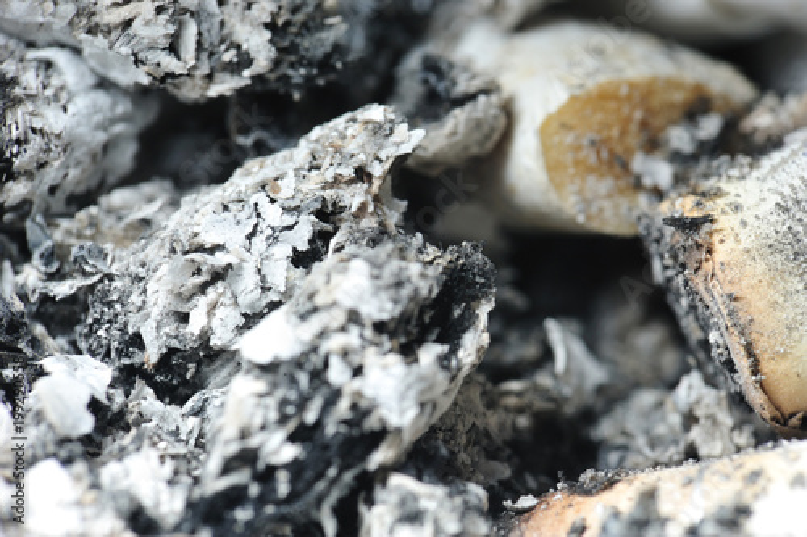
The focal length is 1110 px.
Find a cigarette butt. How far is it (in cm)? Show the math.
Pixel: (586, 118)
Edges: (476, 170), (725, 63)
Size in pixels = sqrt((725 - 476)**2 + (170 - 63)**2) = 271 px
Physical size ~ 1.1 cm
Depth = focal length * physical size / size in pixels = 1110 * 1.1 / 271 = 4.5 cm
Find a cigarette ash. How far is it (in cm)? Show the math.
Pixel: (346, 379)
Edges: (213, 521), (465, 247)
Size in pixels = sqrt((465 - 213)**2 + (521 - 247)**2) = 372 px
Physical size ~ 1.2 cm
Depth = focal length * physical size / size in pixels = 1110 * 1.2 / 372 = 3.6 cm
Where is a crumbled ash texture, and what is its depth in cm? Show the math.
Pixel: (246, 244)
Edges: (91, 353), (407, 128)
Size in pixels = sqrt((407 - 91)**2 + (353 - 128)**2) = 388 px
Physical size ~ 1.4 cm
Depth = focal length * physical size / size in pixels = 1110 * 1.4 / 388 = 4.0 cm
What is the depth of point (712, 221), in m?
0.04
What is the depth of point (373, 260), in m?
0.04
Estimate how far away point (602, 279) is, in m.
0.06
